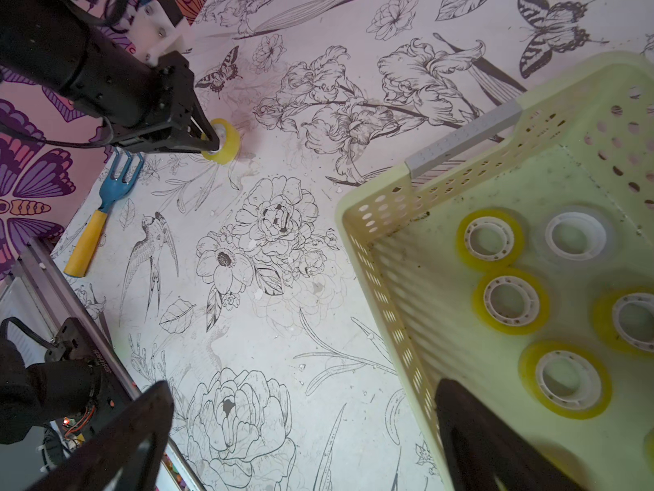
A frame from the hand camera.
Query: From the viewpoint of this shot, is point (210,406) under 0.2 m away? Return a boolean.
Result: false
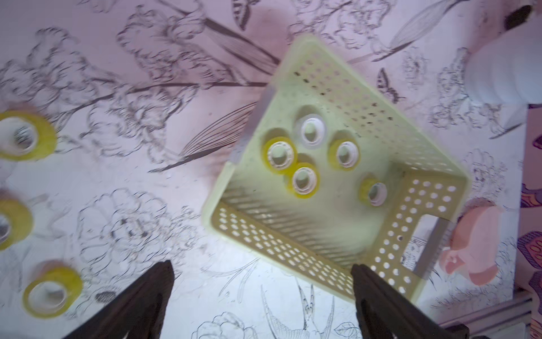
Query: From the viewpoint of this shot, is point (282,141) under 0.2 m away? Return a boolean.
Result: false
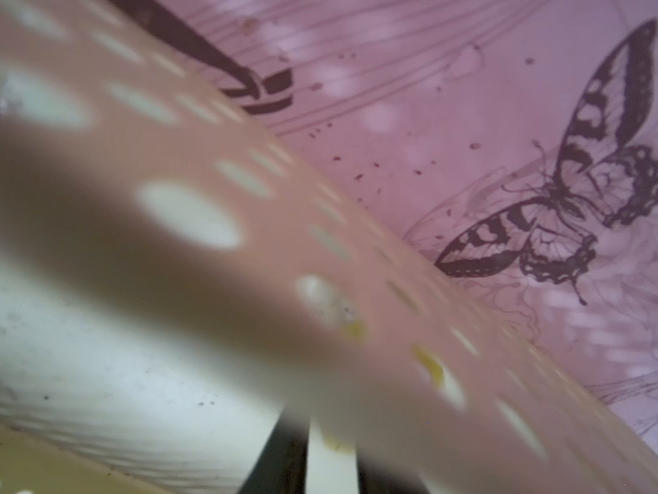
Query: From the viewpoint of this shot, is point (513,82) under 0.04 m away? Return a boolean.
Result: false
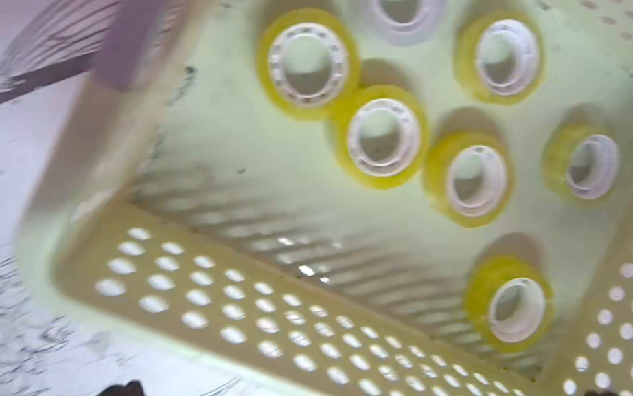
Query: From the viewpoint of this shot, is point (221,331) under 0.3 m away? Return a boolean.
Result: true
